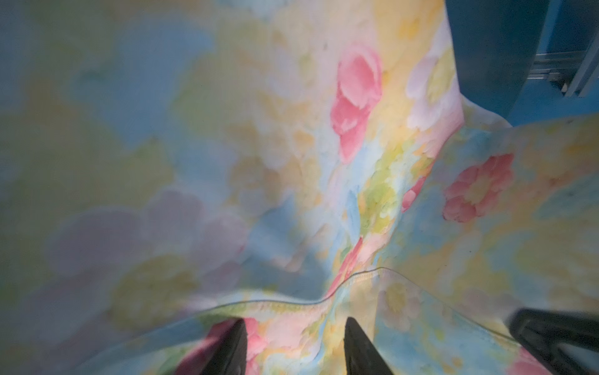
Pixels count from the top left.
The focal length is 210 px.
The camera sees point (390, 217) at a depth of 159mm.
The real-world distance between point (390, 217) and point (177, 295) is approximately 143mm.
Weighing point (377, 328) against point (404, 143) for camera distance, the nearer is point (404, 143).
In this image, the depth of point (337, 284) is roughly 133mm.
From the viewpoint of this photo, point (177, 295) is 70mm away.
